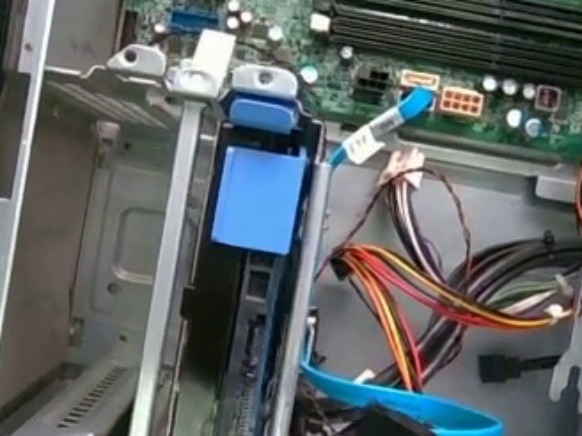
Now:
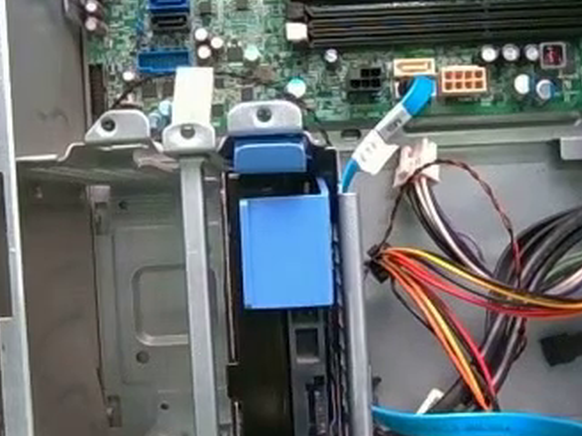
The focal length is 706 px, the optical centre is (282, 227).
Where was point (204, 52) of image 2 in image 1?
[233, 23]
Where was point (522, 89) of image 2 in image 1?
[513, 123]
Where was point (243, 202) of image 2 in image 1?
[231, 149]
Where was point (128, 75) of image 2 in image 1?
[159, 27]
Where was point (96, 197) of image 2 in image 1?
[105, 133]
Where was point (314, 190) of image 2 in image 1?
[295, 154]
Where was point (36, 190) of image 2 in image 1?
[53, 108]
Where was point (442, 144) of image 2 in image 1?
[430, 157]
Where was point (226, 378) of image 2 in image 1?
[181, 301]
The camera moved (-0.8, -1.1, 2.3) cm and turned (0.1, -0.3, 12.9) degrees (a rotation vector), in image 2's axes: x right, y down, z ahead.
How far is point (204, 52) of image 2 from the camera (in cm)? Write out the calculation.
In image 1: (233, 23)
Lens distortion: small
With the camera's turn undone = (233, 23) rotated by (-0.1, 0.3, -12.9) degrees = (193, 40)
Disparity in y = 40 − 52 = -12 px
Pixels from centre = 40 − 227 = -187 px
Depth = (focal length × move down − pixels from centre × move ahead) ÷ disparity = (706 × (-1.1) − (-187) × 2.3) ÷ (-12) = (-776.6 − (-430.1)) ÷ (-12) = -346.5 ÷ (-12) = 28.9 cm
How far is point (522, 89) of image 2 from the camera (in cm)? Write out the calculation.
In image 1: (513, 123)
Lens distortion: small
With the camera's turn undone = (513, 123) rotated by (-0.1, 0.3, -12.9) degrees = (488, 75)
Disparity in x = 488 − 522 = -34 px
Pixels from centre = 488 − 282 = 206 px
Depth = (focal length × move right − pixels from centre × move ahead) ÷ disparity = (706 × (-0.8) − 206 × 2.3) ÷ (-34) = (-564.8 − 473.8) ÷ (-34) = -1038.6 ÷ (-34) = 30.5 cm
